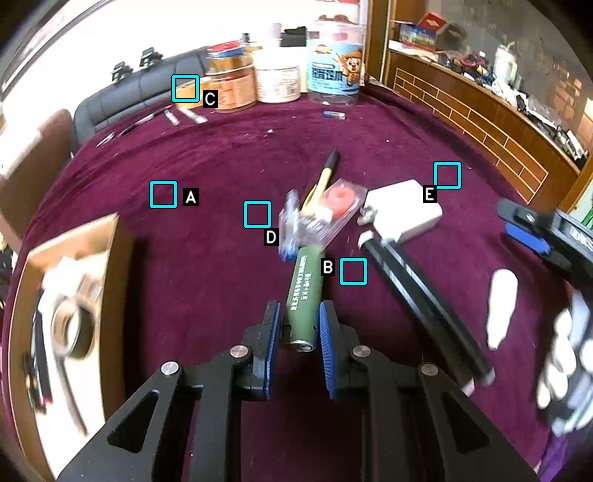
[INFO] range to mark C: 35.3 cm
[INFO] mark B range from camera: 16.8 cm
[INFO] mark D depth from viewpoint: 20.0 cm
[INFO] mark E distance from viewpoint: 24.2 cm
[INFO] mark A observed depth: 22.0 cm
